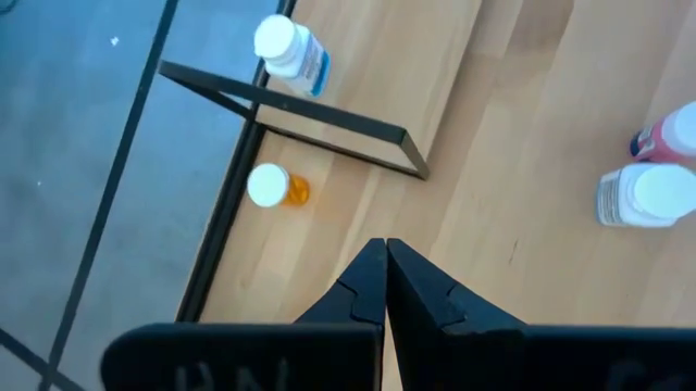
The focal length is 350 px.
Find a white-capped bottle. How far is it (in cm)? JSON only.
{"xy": [646, 191], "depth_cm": 25.3}
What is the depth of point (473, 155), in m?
0.368
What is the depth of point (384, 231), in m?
0.388
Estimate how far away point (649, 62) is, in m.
0.330
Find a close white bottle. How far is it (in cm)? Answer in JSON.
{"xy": [296, 58], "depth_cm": 31.0}
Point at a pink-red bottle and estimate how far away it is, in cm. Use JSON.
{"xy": [663, 142], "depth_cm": 26.9}
